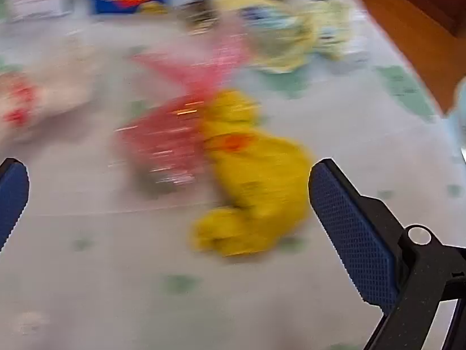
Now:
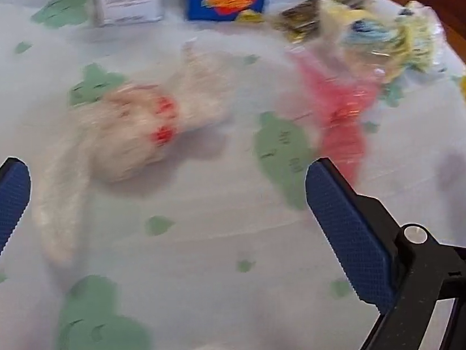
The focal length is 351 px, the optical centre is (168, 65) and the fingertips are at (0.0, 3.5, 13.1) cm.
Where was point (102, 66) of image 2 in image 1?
[4, 57]
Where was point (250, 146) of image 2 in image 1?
[115, 131]
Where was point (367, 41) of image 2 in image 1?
[263, 29]
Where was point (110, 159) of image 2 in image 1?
out of view
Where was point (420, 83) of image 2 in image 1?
[333, 73]
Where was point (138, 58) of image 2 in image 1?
[34, 50]
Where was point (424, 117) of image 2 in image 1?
[328, 108]
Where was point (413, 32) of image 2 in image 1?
[322, 18]
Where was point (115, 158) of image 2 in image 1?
out of view
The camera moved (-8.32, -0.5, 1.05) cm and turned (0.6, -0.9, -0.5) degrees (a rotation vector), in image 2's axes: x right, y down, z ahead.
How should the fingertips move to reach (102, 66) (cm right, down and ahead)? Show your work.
Same point in image 1: (4, 57)
Lens distortion: too large to triangulate
Depth by eye ≈ 26.2 cm
Right of the camera = (x - centre x) * depth / focal length = (102 - 168) * 26.2 / 351 = -4.9 cm
Down from the camera = (y - centre y) * depth / focal length = (66 - 65) * 26.2 / 351 = 0.1 cm
From the fingertips = (right, down, depth) - fingertips = (-4.9, 0.1, 26.2) - (0.0, 3.5, 13.1) = (-4.9, -3.4, 13.1) cm
Between the fingers? no
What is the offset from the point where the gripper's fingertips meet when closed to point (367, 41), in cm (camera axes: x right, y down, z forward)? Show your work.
Same point in image 1: (263, 29)
Lens distortion: too large to triangulate
Depth by eye ≈ 23.8 cm
Right of the camera ≈ 15.3 cm
Down from the camera ≈ -1.8 cm
From the fingertips = (right, down, depth) - fingertips = (15.3, -1.8, 23.8) - (0.0, 3.5, 13.1) = (15.3, -5.3, 10.7) cm
Between the fingers? no
